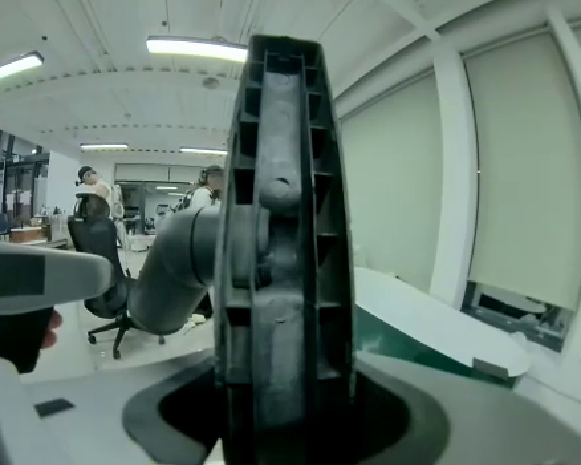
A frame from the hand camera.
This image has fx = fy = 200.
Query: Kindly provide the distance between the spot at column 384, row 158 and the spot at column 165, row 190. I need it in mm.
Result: 4921 mm
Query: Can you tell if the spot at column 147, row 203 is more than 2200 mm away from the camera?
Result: yes
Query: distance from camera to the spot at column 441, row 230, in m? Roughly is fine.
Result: 1.30 m
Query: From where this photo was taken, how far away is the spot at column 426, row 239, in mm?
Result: 1551 mm
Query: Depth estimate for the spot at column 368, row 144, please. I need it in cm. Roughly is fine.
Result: 224 cm
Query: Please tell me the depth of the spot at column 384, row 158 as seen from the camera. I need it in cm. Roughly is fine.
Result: 202 cm
